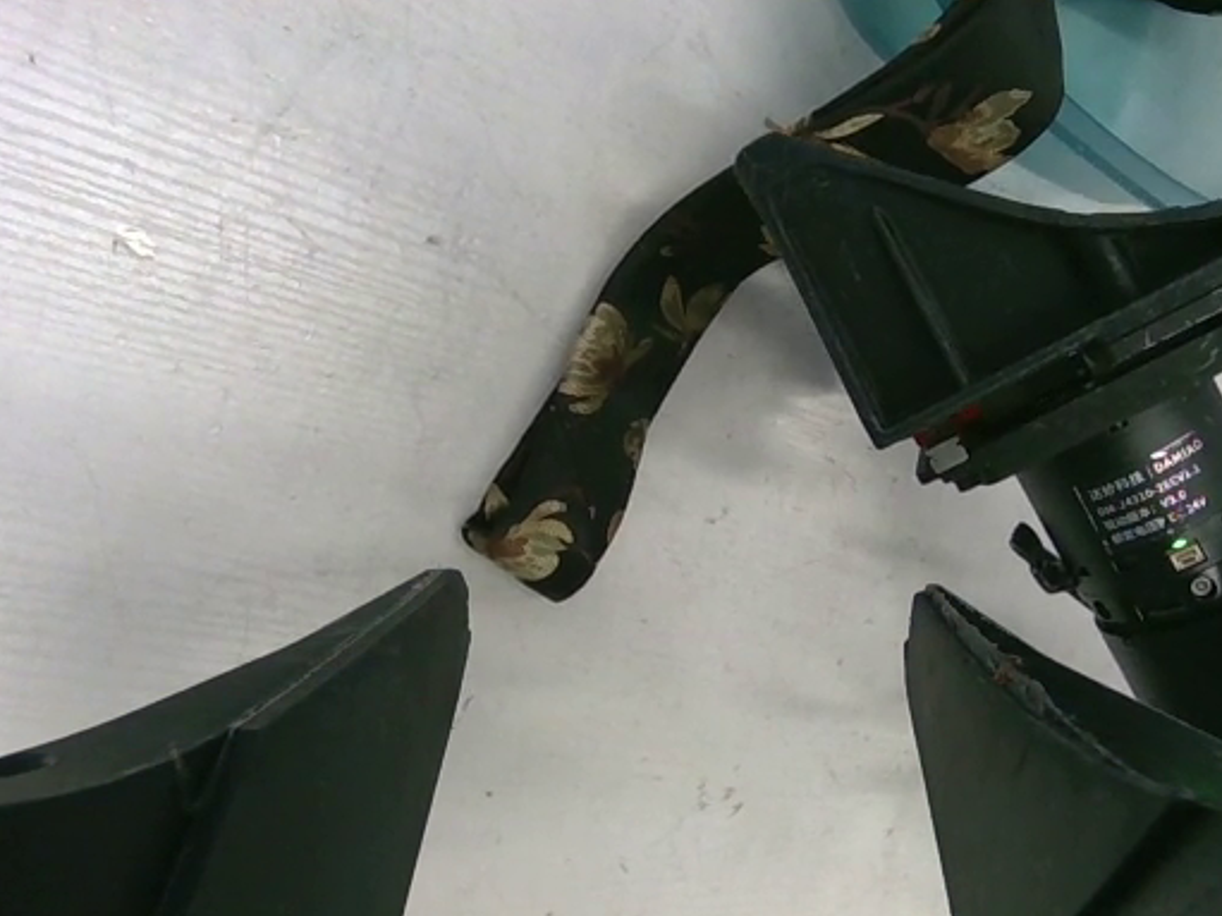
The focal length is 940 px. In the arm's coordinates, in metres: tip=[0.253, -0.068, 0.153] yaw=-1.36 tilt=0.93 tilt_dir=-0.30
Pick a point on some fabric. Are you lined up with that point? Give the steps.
Fabric: at (955, 108)
Spot straight below the gripper: (430, 502)
Gap right in the picture ≈ 0.108 m
Gap up in the picture ≈ 0.104 m
Picture right, in the arm's axes = (cos(yaw), sin(yaw)) = (cos(-1.36), sin(-1.36)) = (0.209, -0.978)
Picture up, in the arm's axes = (-sin(yaw), cos(yaw)) = (0.978, 0.209)
Move = gap right * picture right + gap up * picture up = 0.108 * (0.209, -0.978) + 0.104 * (0.978, 0.209) = (0.124, -0.084) m
Goal = tip + move = (0.253, -0.068) + (0.124, -0.084) = (0.377, -0.152) m
Length of the move = sqrt(0.124^2 + (-0.084)^2) = 0.150 m
Lined up (within 0.02 m)? 0.150 >= 0.02, so no
